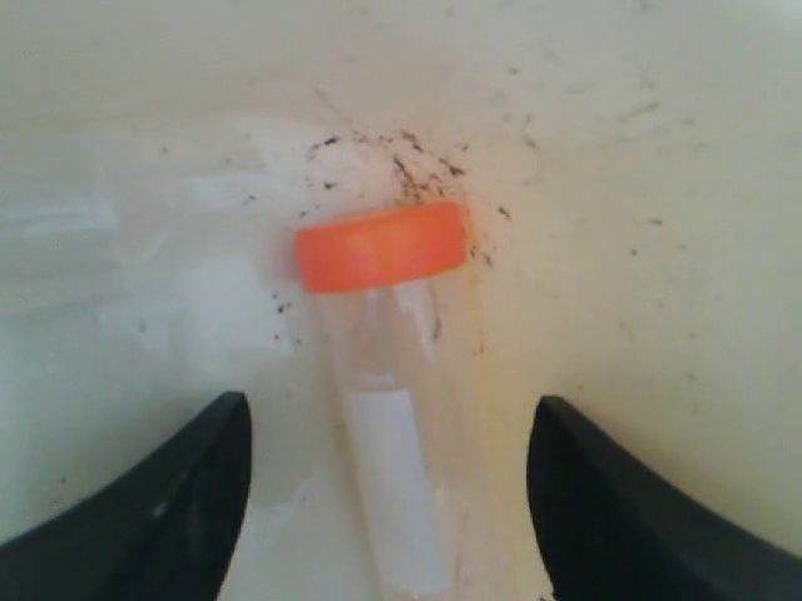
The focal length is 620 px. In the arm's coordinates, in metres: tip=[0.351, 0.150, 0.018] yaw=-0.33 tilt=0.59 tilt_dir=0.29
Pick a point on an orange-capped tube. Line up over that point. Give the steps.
Orange-capped tube: pixel (382, 376)
Going straight down, the gripper lands at: (353, 416)
Error right in the image ≈ 0.005 m
Error up in the image ≈ 0.009 m
Image right, in the arm's axes = (cos(yaw), sin(yaw)) = (cos(-0.33), sin(-0.33)) = (0.946, -0.324)
Image up, in the arm's axes = (-sin(yaw), cos(yaw)) = (0.324, 0.946)
Move = error right × image right + error up × image up = 0.005 × (0.946, -0.324) + 0.009 × (0.324, 0.946) = (0.008, 0.007) m
Goal = tip + move = (0.351, 0.150) + (0.008, 0.007) = (0.359, 0.157) m
Length of the move = √(0.008² + 0.007²) = 0.011 m
Lined up to begin with (within 0.02 m)? 0.011 < 0.02, so yes
